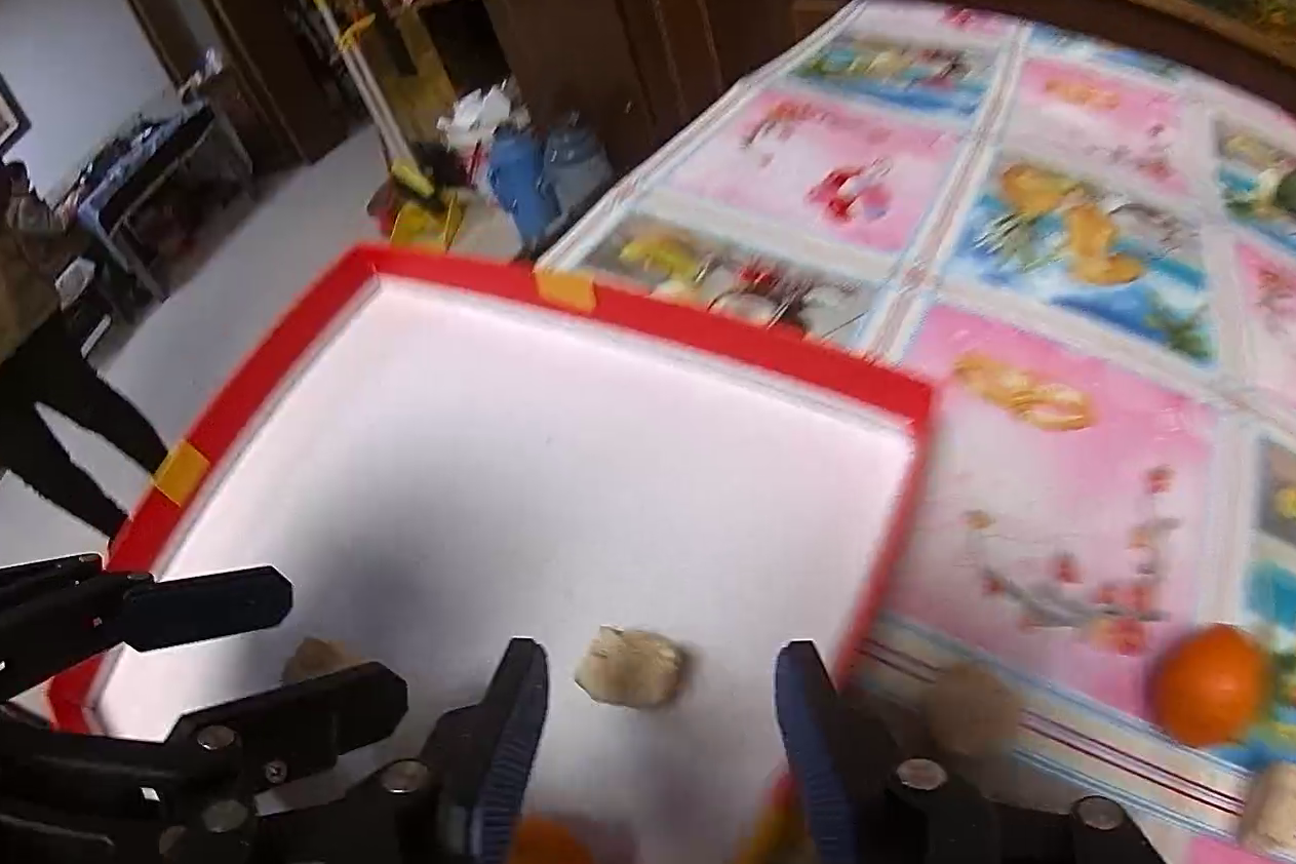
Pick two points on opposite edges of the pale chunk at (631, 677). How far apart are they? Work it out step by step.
True size: about 2.0 cm
Endpoints: (624, 707), (643, 630)
Apparent size = sqrt((643 - 624)^2 + (707 - 630)^2) = 79 px
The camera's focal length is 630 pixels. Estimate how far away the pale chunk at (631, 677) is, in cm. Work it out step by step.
Distance from the camera = focal length * true size / apparent size = 630 * 2.0 / 79 = 15.9 cm
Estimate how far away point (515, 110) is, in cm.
147.0
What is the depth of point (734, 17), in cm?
107.6
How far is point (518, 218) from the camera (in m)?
1.536
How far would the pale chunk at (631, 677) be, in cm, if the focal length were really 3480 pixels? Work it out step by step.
Distance from the camera = focal length * true size / apparent size = 3480 * 2.0 / 79 = 88.1 cm
